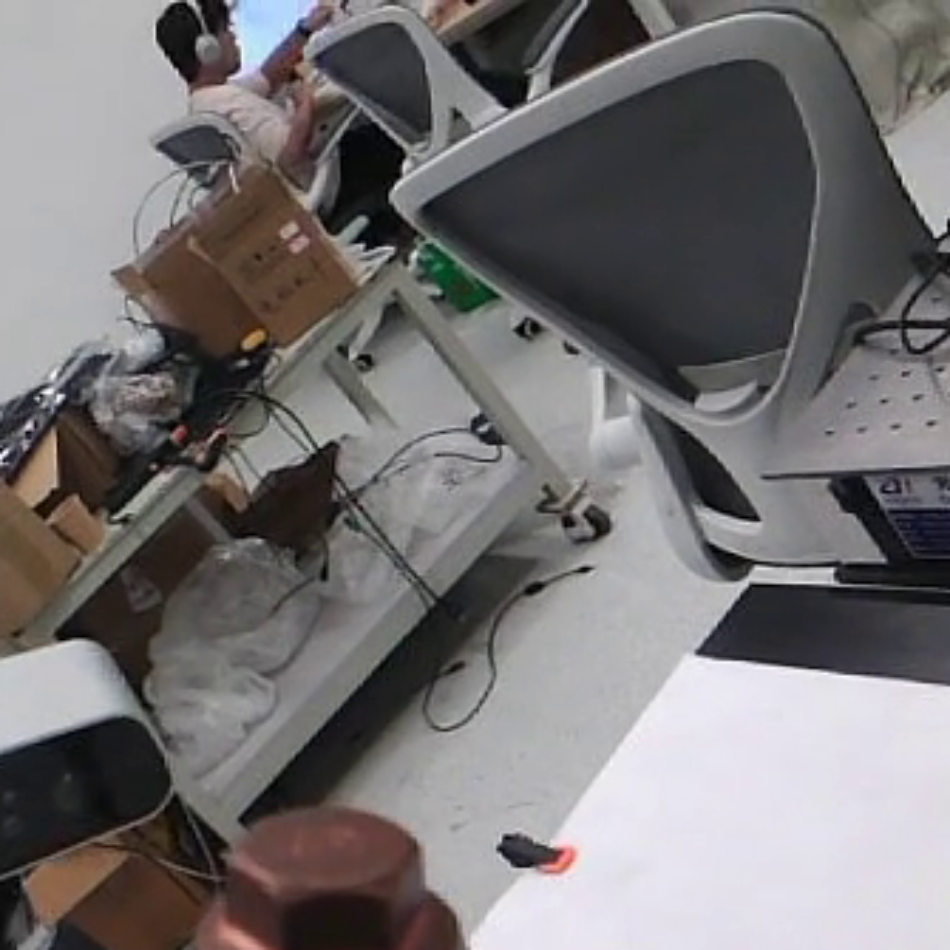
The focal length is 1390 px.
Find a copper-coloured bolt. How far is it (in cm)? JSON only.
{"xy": [324, 920], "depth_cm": 9.7}
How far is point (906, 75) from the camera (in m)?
3.01
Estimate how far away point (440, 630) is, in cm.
275.4
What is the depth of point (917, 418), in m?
0.80
